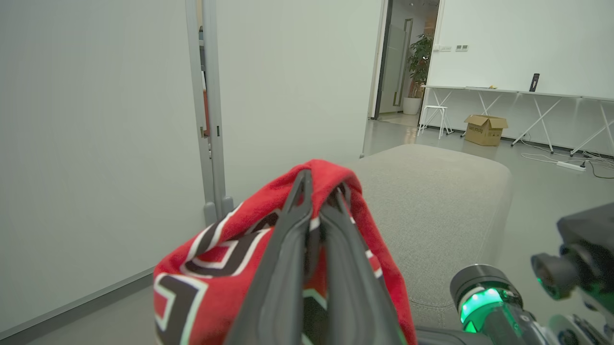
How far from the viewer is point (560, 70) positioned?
2.62 metres

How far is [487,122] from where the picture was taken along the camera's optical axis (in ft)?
9.21

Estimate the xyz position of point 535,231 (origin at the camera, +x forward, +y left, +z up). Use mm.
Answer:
(1177, -1185, -354)

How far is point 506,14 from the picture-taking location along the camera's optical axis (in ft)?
9.51

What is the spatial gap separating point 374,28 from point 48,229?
1.55 meters

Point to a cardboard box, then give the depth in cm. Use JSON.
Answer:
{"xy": [485, 129], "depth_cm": 284.5}

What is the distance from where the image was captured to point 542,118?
2.79m

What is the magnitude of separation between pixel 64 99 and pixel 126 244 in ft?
1.35

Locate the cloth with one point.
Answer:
[216, 258]

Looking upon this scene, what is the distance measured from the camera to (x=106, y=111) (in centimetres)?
55.6

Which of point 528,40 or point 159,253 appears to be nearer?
point 159,253

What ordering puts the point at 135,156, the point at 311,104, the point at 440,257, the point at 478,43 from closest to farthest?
1. the point at 440,257
2. the point at 135,156
3. the point at 311,104
4. the point at 478,43

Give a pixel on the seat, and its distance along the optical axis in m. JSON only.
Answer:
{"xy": [432, 201], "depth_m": 0.631}

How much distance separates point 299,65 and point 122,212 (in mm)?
796

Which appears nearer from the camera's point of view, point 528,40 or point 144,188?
point 144,188

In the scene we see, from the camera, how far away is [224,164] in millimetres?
832

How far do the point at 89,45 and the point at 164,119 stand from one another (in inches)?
8.92

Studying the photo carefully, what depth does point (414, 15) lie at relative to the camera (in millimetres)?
4602

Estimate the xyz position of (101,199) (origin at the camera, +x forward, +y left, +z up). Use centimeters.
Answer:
(59.1, 53.8, -9.1)

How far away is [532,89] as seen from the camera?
2.83 metres
